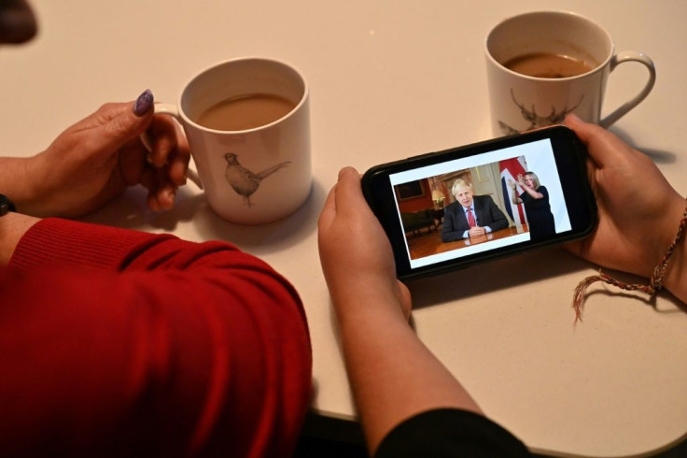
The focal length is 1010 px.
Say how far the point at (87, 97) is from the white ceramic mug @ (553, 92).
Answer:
37.1 centimeters
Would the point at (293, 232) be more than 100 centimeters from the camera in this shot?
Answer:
No
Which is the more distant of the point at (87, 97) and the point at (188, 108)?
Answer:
The point at (87, 97)
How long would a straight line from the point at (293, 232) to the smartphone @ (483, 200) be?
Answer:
13.5 centimeters
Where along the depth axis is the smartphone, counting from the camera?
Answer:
63.9 centimeters
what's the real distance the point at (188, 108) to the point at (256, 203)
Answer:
7.7 centimeters
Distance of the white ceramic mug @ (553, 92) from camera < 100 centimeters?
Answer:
Yes
